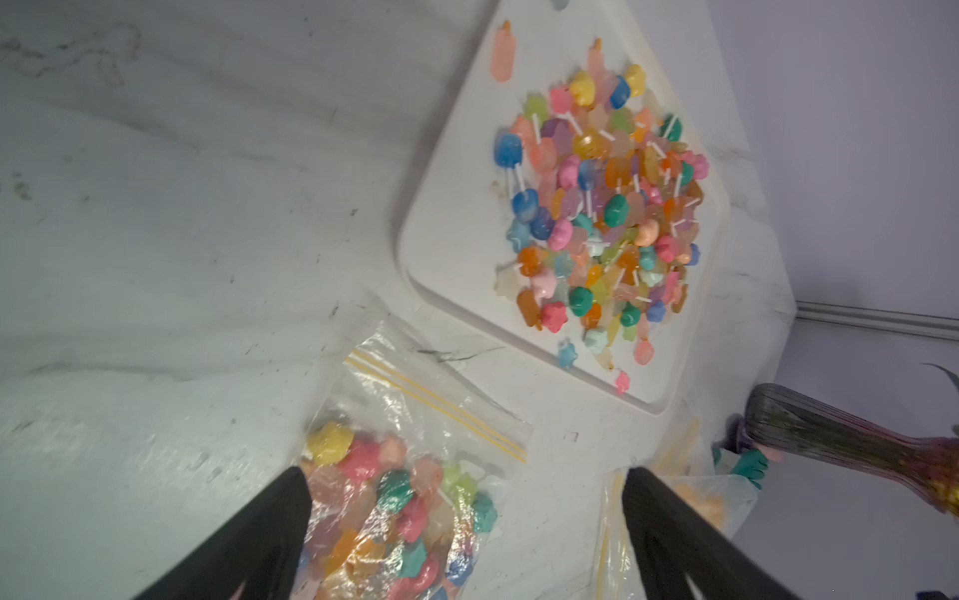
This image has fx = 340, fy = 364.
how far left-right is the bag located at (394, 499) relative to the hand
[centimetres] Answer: 4.8 cm to the left.
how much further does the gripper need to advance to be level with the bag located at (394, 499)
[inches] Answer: 2.8 in.
